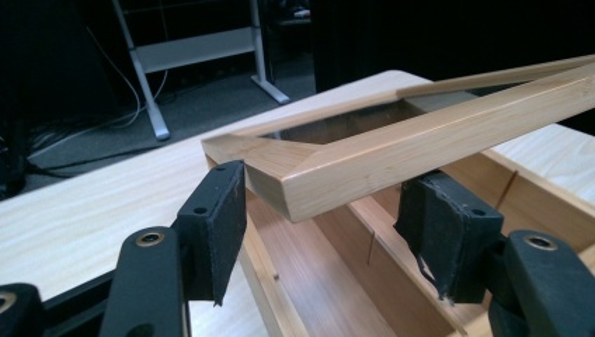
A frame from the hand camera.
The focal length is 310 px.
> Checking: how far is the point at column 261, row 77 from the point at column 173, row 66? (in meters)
roughly 0.58 metres
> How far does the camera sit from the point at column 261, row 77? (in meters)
Roughly 2.16 metres.
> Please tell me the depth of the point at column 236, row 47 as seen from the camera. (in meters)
Close to 2.03 metres.
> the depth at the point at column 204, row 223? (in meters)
0.07 metres.
